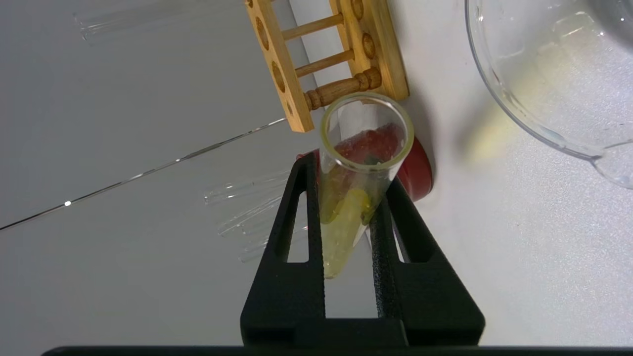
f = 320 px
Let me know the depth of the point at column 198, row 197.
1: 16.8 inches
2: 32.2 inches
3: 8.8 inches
1
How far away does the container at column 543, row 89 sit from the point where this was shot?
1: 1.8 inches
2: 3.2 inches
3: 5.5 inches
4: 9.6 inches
3
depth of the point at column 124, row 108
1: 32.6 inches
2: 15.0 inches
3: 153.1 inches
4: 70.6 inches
2
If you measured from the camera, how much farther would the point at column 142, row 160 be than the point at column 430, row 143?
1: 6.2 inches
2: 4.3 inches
1
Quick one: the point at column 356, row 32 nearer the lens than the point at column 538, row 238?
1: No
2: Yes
1
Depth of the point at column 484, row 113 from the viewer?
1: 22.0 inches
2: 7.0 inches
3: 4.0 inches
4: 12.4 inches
2
